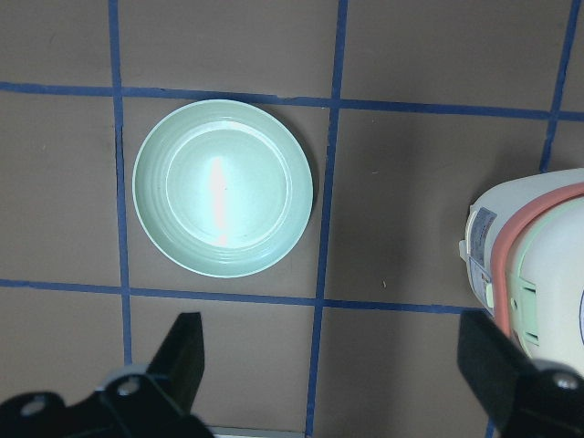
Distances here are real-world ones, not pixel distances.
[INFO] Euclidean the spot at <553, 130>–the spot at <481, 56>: 4.7 inches.
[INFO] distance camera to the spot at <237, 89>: 18.7 inches.
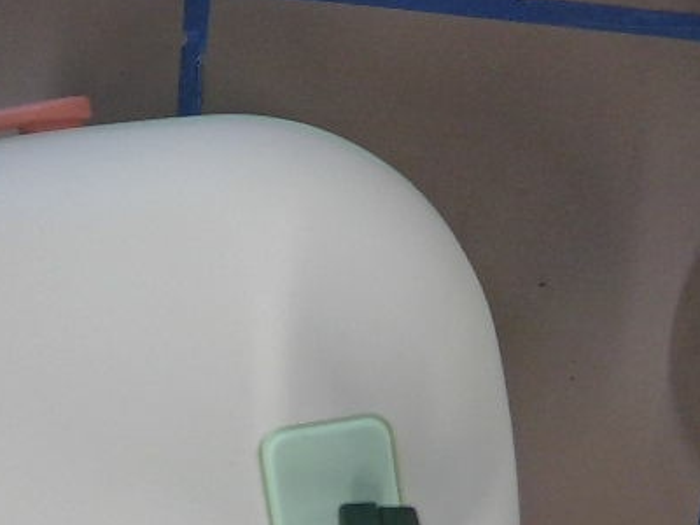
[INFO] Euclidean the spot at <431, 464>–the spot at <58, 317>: 3.1 inches.
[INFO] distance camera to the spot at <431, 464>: 6.5 inches.
